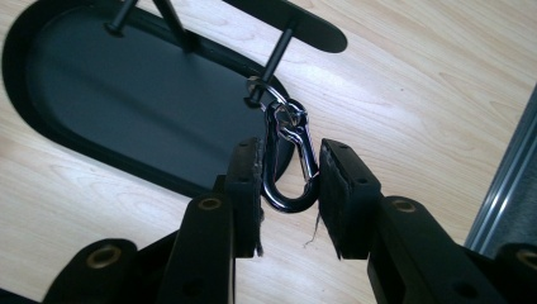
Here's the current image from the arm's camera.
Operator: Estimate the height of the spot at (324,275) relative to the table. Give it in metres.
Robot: 0.000
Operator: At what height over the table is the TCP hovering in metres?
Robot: 0.200
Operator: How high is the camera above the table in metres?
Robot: 0.311
